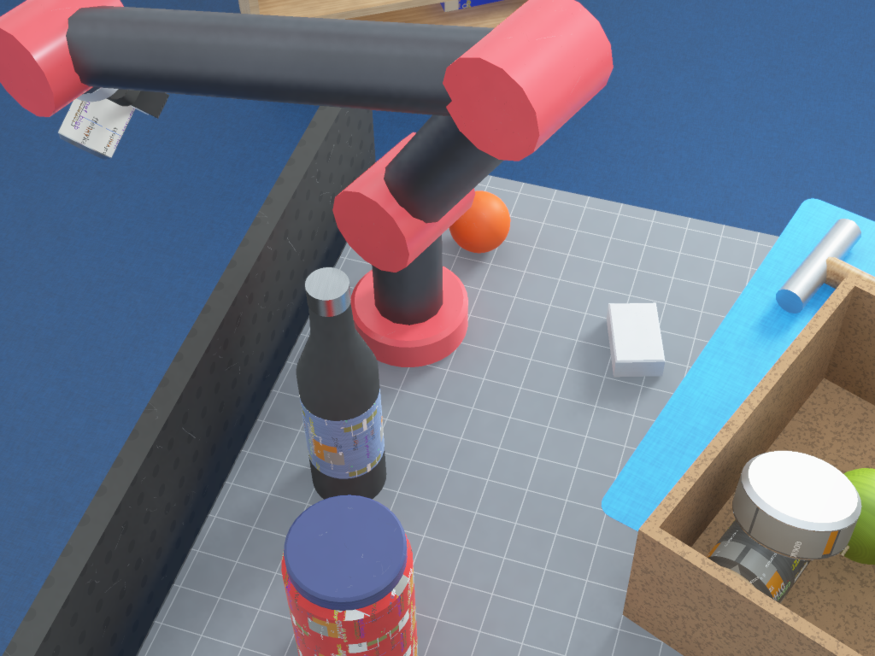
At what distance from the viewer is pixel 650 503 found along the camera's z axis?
105.7 centimetres

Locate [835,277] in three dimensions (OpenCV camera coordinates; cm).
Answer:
(35.3, -4.5, 118.4)

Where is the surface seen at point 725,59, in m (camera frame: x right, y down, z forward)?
(0.598, -0.557, 2.767)

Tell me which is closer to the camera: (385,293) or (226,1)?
(385,293)

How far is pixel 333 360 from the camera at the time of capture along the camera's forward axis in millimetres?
937

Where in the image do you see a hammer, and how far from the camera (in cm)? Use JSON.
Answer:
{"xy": [822, 267], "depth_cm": 118.5}

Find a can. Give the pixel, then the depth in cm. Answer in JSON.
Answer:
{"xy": [796, 505], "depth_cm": 92.2}

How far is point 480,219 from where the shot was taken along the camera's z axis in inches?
47.02

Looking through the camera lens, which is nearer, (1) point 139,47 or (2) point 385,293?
(1) point 139,47

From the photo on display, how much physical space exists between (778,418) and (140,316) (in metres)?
1.504

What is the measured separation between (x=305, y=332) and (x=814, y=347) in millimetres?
433

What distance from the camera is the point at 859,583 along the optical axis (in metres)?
1.005

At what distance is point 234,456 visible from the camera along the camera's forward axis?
3.775 ft

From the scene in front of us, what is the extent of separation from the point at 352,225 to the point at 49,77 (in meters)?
0.253

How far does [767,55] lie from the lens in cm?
277.2

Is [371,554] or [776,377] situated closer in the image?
[371,554]

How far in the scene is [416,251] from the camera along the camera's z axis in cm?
103.9

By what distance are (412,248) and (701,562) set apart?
0.325m

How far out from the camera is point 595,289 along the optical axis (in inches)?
47.46
